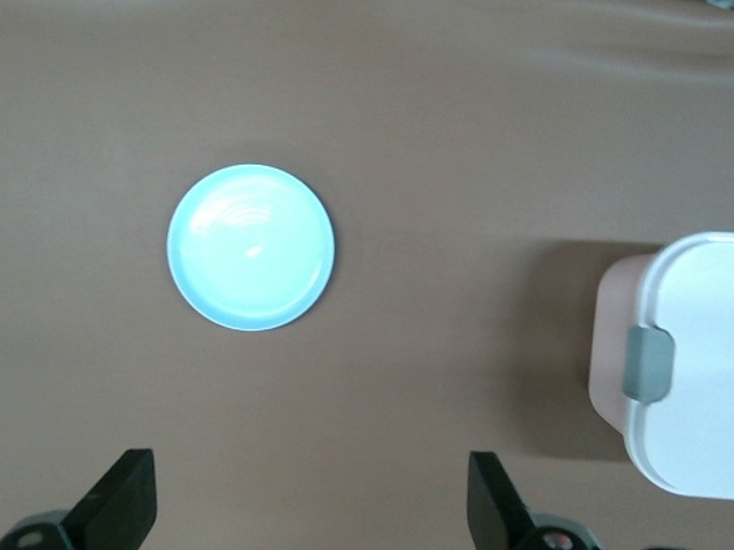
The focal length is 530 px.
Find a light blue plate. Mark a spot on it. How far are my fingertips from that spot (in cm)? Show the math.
Where the fingertips would meet: at (311, 481), depth: about 16.4 cm
Light blue plate: at (250, 240), depth: about 60.3 cm
Ahead = object depth - fingertip depth = 60.3 - 16.4 = 43.9 cm
Right of the fingertips: about -9.6 cm
Down from the fingertips: about -10.7 cm
Total distance = sqrt(ahead^2 + right^2 + down^2) = sqrt(43.9^2 + (-9.6)^2 + (-10.7)^2) = 46.2 cm
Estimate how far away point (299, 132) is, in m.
0.603
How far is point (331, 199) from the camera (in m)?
0.608
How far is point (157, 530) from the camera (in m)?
0.634
